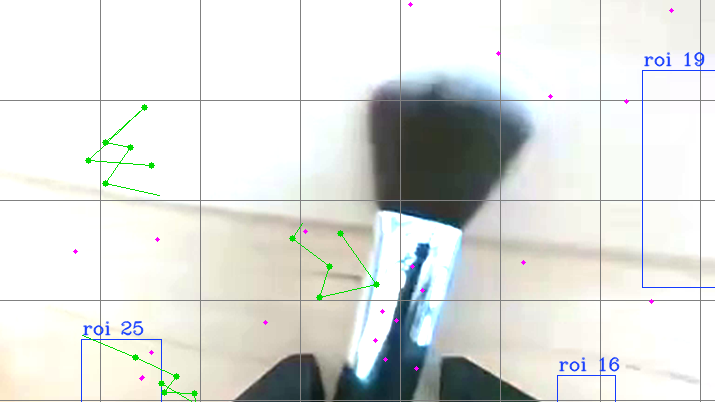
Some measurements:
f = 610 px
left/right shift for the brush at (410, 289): 0.4 cm right
